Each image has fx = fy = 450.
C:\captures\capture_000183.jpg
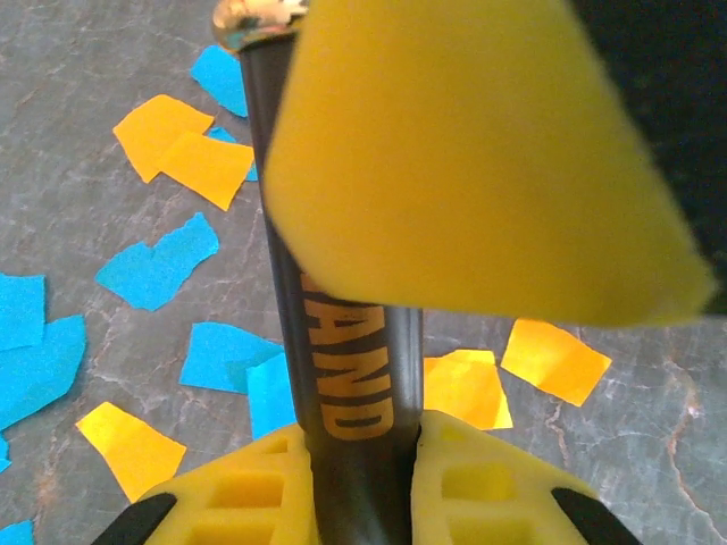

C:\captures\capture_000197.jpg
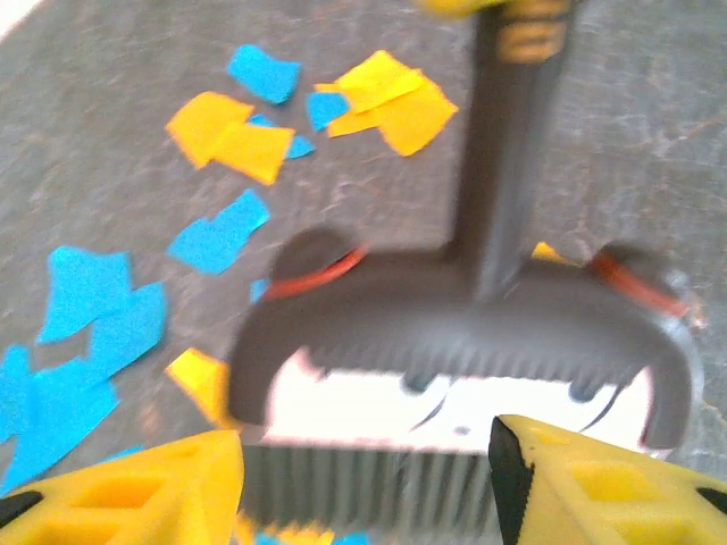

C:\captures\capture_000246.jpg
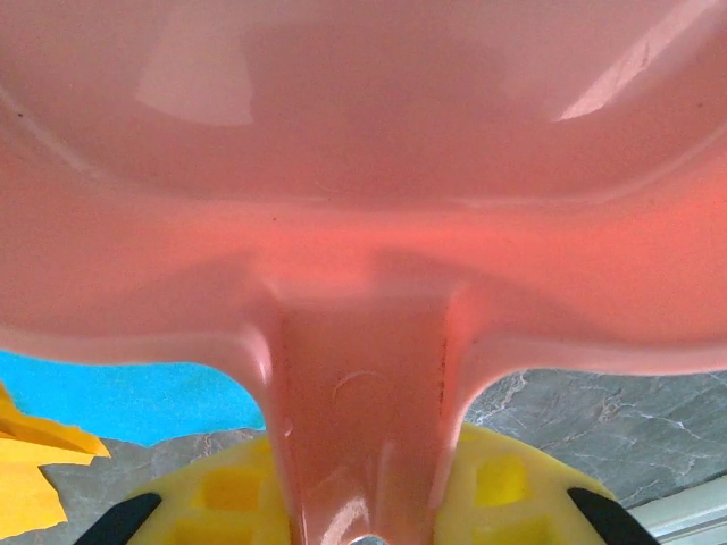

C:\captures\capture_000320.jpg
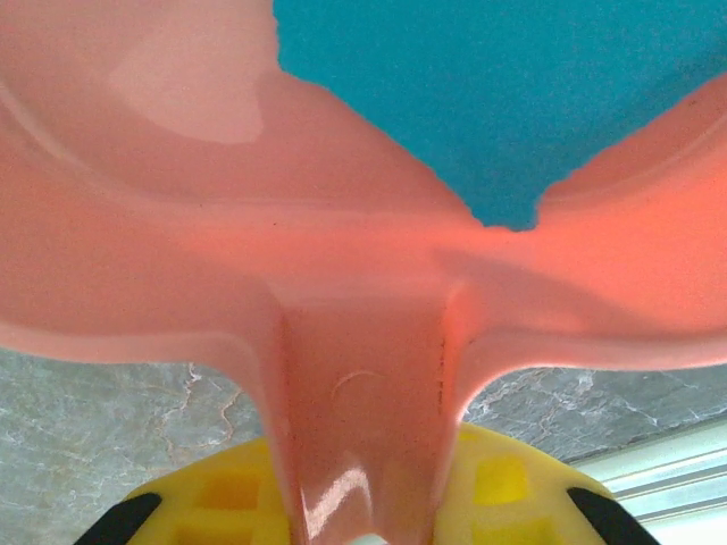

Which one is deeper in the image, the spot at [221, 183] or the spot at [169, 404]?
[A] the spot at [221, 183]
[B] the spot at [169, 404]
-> [B] the spot at [169, 404]
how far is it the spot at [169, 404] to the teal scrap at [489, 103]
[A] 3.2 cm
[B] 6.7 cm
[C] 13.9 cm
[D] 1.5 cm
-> [C] 13.9 cm
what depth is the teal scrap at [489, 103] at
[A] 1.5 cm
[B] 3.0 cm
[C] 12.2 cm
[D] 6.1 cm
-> [D] 6.1 cm
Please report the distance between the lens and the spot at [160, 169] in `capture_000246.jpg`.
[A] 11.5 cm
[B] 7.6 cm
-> [B] 7.6 cm
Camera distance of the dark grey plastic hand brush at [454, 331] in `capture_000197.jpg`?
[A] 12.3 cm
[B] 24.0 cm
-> [A] 12.3 cm
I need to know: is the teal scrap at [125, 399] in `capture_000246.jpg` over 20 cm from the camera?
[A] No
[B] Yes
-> [A] No
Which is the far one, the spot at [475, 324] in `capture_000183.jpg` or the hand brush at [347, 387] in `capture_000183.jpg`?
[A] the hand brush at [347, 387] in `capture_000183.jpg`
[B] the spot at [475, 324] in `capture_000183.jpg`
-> [B] the spot at [475, 324] in `capture_000183.jpg`
